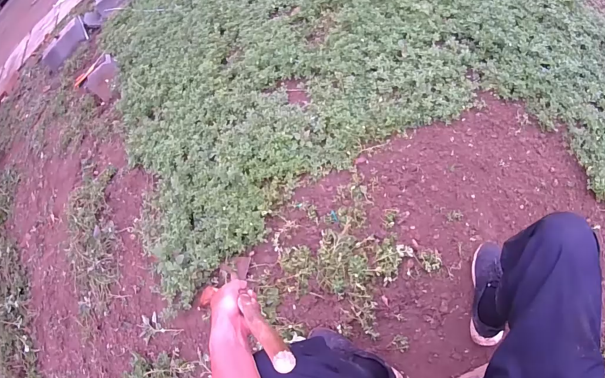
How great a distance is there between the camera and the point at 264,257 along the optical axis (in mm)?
1081

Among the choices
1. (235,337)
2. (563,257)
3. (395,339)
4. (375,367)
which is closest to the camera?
(563,257)

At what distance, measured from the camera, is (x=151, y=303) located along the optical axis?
1.189 metres

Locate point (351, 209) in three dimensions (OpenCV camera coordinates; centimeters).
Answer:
(14.3, 6.0, 103.9)

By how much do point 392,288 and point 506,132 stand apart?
645mm

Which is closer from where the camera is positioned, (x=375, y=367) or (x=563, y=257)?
(x=563, y=257)

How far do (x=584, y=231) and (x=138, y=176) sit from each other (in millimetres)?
1553

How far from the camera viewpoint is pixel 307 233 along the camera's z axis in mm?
1059

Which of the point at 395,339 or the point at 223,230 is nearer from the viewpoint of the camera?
the point at 395,339

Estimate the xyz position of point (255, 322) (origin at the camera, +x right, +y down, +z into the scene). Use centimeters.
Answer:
(-6.6, 16.1, 42.7)

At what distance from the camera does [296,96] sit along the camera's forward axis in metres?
1.351

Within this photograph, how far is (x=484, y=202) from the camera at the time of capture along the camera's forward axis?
0.944 meters

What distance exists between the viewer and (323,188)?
1.124 metres

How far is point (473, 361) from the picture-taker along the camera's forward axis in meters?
0.782

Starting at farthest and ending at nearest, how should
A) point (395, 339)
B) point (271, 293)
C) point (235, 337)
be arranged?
1. point (271, 293)
2. point (395, 339)
3. point (235, 337)

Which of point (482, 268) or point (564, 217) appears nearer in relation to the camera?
point (564, 217)

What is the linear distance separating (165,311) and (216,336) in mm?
652

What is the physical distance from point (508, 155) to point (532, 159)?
0.268 ft

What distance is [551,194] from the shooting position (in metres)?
0.896

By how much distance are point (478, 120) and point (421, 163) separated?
268 millimetres

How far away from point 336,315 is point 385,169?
0.459 metres

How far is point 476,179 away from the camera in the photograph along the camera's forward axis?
97.8 cm

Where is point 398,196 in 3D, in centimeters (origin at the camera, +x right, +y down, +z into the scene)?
(28.1, 2.2, 103.1)
